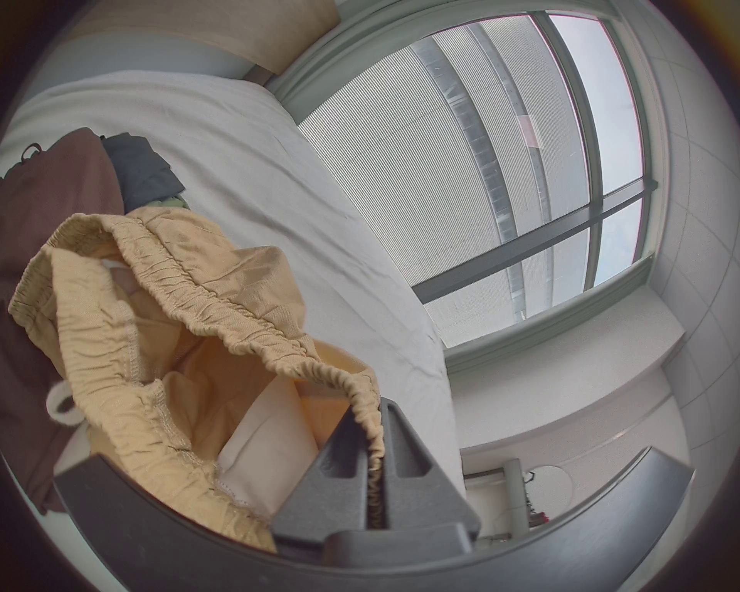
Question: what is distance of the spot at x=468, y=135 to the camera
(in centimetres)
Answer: Estimated at 84.5 centimetres.

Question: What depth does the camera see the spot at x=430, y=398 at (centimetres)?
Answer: Looks like 81.5 centimetres.

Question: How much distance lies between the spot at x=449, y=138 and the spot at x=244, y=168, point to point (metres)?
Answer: About 1.053 metres, straight-line.

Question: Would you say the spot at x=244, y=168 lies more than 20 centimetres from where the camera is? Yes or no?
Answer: yes

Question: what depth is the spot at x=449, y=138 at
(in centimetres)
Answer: The camera is 86.9 centimetres from the spot at x=449, y=138.

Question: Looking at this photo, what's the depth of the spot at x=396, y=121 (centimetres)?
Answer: Its depth is about 82.8 centimetres.

